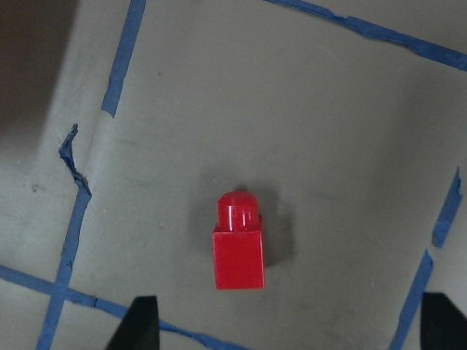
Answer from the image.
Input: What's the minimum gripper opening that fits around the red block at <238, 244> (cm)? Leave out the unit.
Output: 3.0
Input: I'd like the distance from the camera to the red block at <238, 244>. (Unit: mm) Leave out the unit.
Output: 266
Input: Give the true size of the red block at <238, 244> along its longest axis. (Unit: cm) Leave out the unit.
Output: 6.0
